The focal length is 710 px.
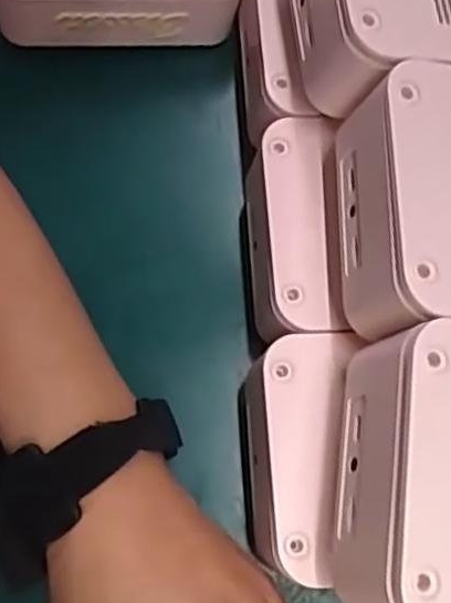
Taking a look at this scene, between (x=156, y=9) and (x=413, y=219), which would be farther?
(x=156, y=9)

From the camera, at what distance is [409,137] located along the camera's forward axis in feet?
0.83

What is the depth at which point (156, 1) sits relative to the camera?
1.164 feet

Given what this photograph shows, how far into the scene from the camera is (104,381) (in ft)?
0.96

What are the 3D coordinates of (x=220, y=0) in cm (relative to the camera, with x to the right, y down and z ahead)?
(-0.3, -15.0, 36.2)

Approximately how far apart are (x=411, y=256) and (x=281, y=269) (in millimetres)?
70

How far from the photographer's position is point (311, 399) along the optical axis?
29.0 cm

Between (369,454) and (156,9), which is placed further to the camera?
(156,9)

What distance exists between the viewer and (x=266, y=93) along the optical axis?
0.33 metres

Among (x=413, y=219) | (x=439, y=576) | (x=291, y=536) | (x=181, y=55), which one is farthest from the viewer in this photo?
(x=181, y=55)

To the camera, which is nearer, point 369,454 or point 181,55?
point 369,454

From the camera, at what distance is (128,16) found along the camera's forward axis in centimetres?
36.1

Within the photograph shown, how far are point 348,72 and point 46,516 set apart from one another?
207 millimetres

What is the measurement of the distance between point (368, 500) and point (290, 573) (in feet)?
0.17

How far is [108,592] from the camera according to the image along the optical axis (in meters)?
0.24

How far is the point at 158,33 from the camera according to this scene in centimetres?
37.7

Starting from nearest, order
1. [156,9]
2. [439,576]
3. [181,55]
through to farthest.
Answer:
[439,576] → [156,9] → [181,55]

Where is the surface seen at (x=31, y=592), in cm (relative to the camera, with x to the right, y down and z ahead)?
(-8.3, 12.4, 29.8)

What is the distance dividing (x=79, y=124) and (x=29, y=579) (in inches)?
10.51

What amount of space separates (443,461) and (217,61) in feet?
0.89

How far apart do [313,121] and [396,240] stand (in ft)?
0.32

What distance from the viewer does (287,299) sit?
0.977 ft

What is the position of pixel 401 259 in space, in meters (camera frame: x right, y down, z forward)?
(0.058, -0.014, 0.242)
